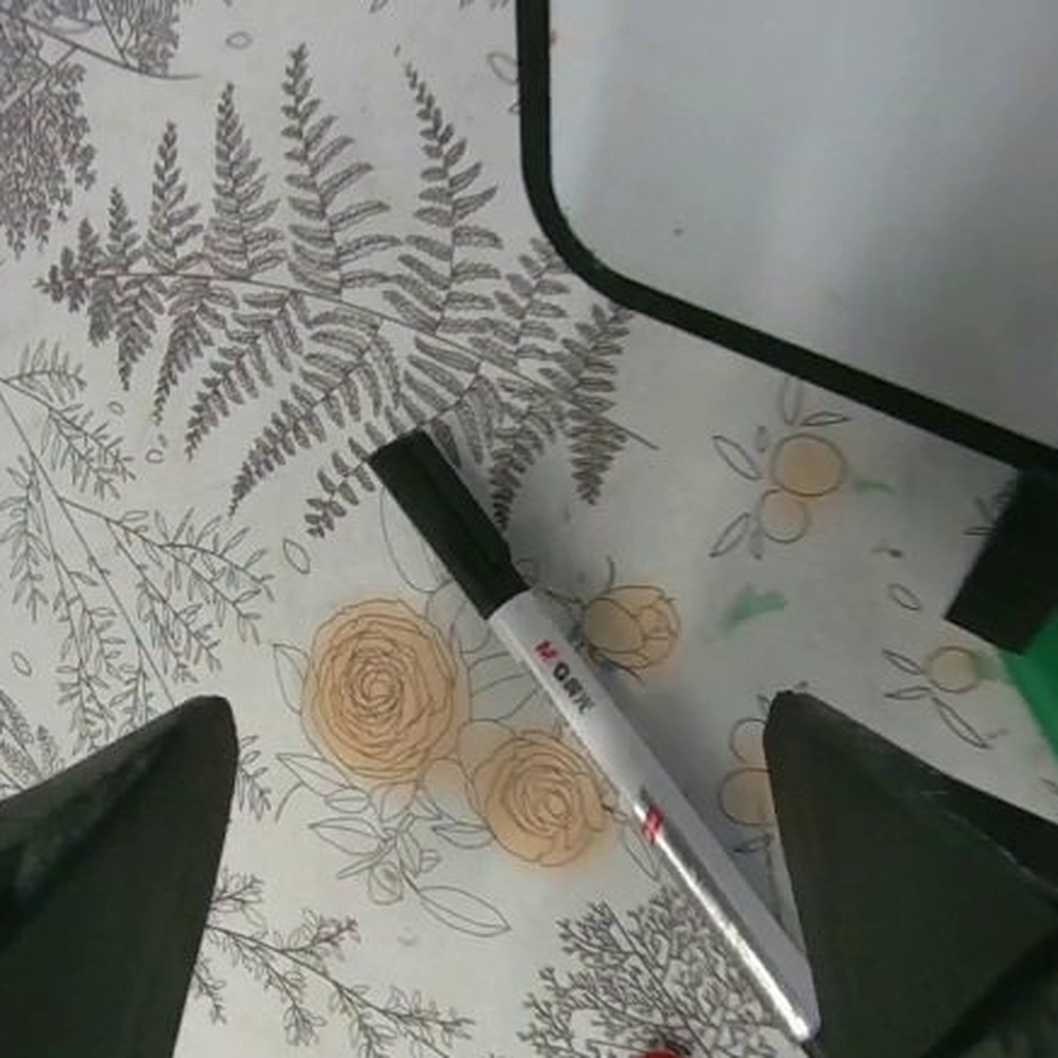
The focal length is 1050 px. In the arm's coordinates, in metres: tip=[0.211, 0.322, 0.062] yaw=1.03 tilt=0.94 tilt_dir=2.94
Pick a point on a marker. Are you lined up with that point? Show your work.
Marker: at (439, 507)
Where the gripper would land if lowered vertically: (627, 683)
Offset right in the image ≈ -0.034 m
Offset up in the image ≈ 0.034 m
Image right, in the arm's axes = (cos(yaw), sin(yaw)) = (cos(1.03), sin(1.03)) = (0.515, 0.857)
Image up, in the arm's axes = (-sin(yaw), cos(yaw)) = (-0.857, 0.515)
Move = offset right * image right + offset up * image up = -0.034 * (0.515, 0.857) + 0.034 * (-0.857, 0.515) = (-0.047, -0.012) m
New position = tip + move = (0.211, 0.322) + (-0.047, -0.012) = (0.164, 0.310) m
Distance to move = sqrt((-0.047)^2 + (-0.012)^2) = 0.049 m
Lined up (within 0.02 m)? 0.049 >= 0.02, so no
